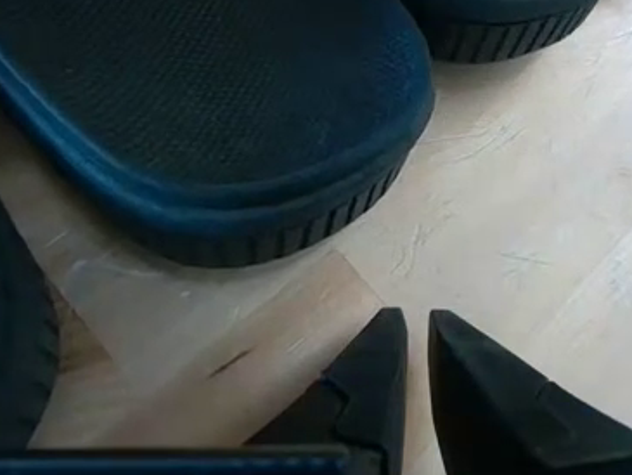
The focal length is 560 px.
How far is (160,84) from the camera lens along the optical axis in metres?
0.10

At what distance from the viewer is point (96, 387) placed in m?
0.10

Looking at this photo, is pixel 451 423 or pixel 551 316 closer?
pixel 451 423

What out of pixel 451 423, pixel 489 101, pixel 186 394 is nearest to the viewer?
pixel 451 423

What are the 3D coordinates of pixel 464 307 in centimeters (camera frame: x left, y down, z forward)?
(-3.3, 1.6, 12.3)

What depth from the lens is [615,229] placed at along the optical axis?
138mm

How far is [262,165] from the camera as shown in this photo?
0.09 metres

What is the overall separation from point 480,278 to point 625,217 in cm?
4.8

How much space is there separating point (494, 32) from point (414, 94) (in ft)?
0.12

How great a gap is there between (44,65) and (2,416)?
5.4 cm

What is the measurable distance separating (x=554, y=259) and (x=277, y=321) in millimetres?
68

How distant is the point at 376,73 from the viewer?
0.336ft

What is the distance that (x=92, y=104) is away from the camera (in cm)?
9.2

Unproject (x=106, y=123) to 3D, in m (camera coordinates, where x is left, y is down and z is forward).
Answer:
(0.033, -0.018, 0.091)

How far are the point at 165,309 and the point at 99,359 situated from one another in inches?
0.57

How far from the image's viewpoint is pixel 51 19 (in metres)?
0.10

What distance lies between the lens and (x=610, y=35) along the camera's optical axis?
0.531 feet

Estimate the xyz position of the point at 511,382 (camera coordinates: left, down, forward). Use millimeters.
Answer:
(-26, 19, 71)

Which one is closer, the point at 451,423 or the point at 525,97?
the point at 451,423

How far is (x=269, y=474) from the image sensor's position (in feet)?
0.11

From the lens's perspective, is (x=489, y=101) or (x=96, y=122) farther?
(x=489, y=101)

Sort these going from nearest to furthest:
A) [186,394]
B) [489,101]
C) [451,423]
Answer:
[451,423]
[186,394]
[489,101]

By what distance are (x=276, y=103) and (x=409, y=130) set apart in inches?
0.95
